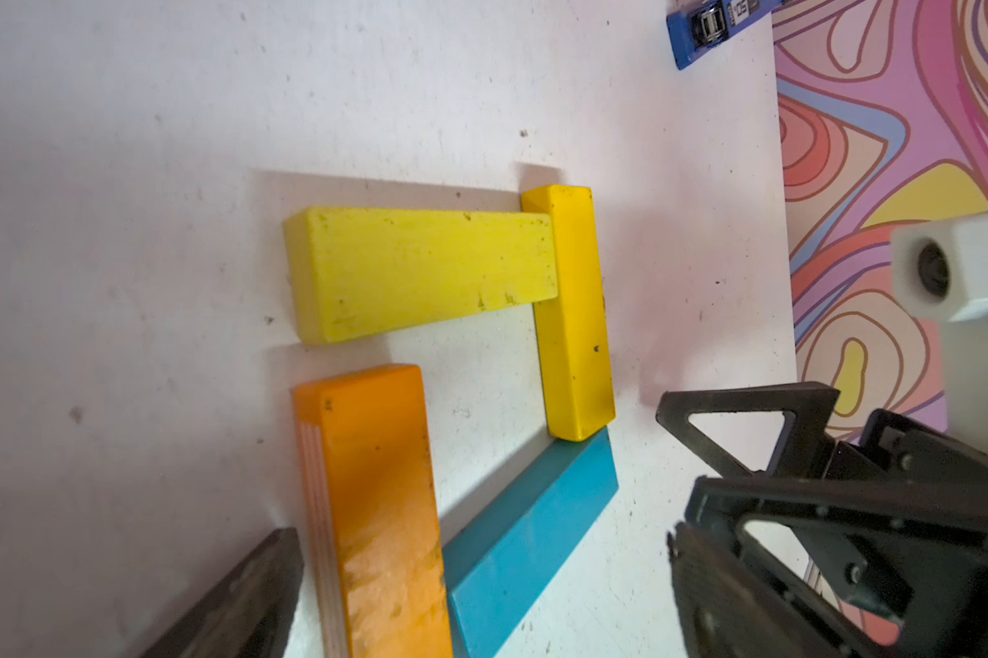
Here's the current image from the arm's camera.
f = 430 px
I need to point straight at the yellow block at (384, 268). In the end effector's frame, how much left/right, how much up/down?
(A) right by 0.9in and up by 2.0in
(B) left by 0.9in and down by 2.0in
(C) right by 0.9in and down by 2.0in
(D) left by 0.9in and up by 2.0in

D

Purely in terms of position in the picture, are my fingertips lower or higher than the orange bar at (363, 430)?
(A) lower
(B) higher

A

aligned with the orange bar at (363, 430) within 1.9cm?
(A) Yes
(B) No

B

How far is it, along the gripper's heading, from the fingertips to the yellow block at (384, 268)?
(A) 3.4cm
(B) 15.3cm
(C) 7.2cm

A

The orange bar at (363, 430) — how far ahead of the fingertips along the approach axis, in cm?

1.4cm

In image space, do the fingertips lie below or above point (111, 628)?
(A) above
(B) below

A

